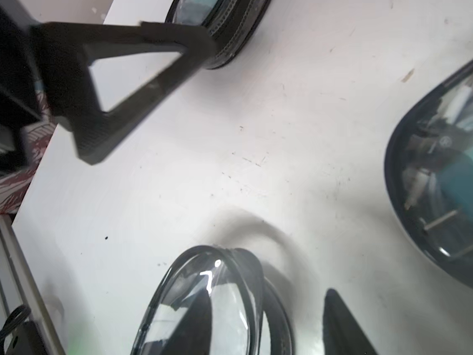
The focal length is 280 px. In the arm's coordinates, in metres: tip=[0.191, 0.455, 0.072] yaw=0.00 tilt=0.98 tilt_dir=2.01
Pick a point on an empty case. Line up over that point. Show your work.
Empty case: pixel (236, 312)
Spot straight below the gripper: (331, 292)
Gap right in the picture ≈ -0.038 m
Gap up in the picture ≈ -0.009 m
Picture right, in the arm's axes = (cos(yaw), sin(yaw)) = (cos(0.00), sin(0.00)) = (1.000, 0.000)
Picture up, in the arm's axes = (-sin(yaw), cos(yaw)) = (0.000, 1.000)
Move = gap right * picture right + gap up * picture up = -0.038 * (1.000, 0.000) + (-0.009) * (0.000, 1.000) = (-0.038, -0.009) m
Target = tip + move = (0.191, 0.455) + (-0.038, -0.009) = (0.153, 0.446) m
Length of the move = sqrt((-0.038)^2 + (-0.009)^2) = 0.039 m
Lined up to begin with (within 0.02 m)? 0.039 >= 0.02, so no
